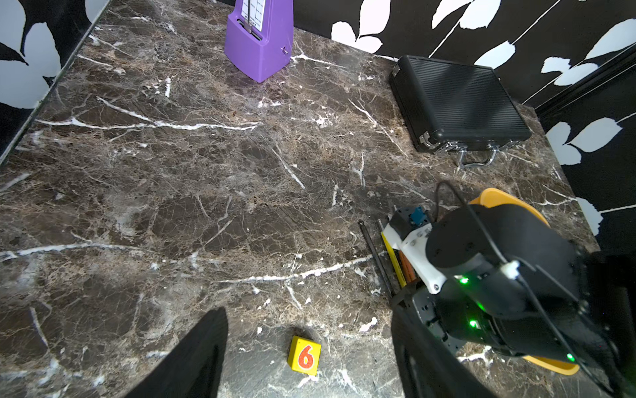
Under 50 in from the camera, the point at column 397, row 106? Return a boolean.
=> true
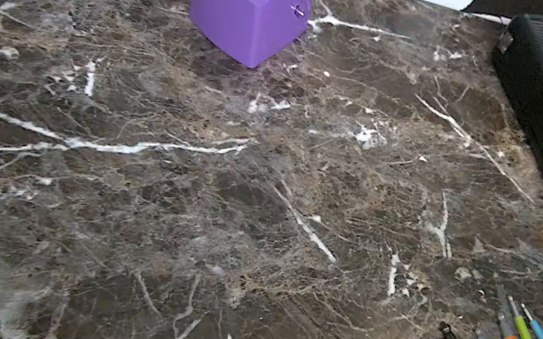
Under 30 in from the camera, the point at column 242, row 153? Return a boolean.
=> true
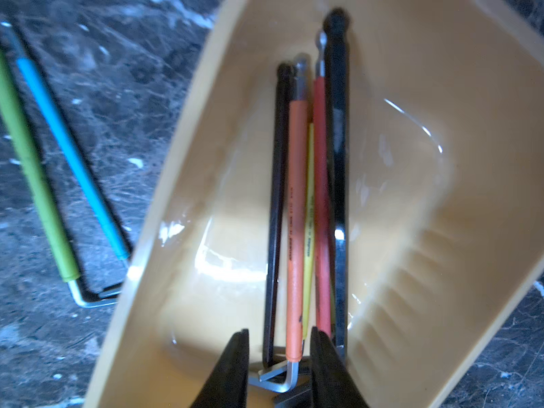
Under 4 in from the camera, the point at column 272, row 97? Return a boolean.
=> false
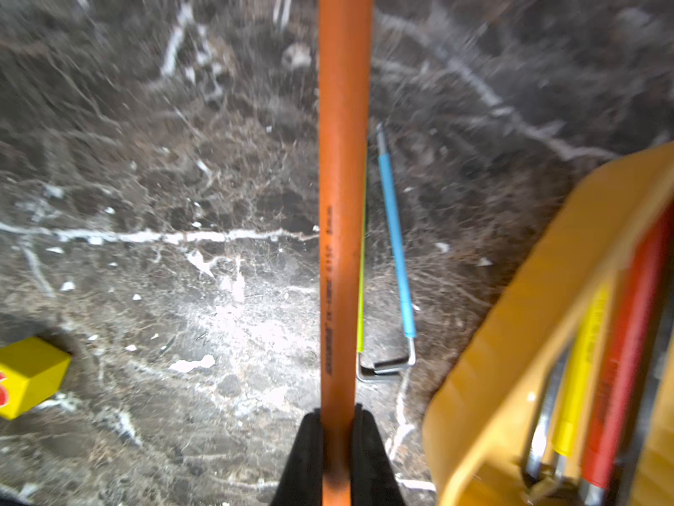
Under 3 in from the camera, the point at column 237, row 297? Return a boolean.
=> false
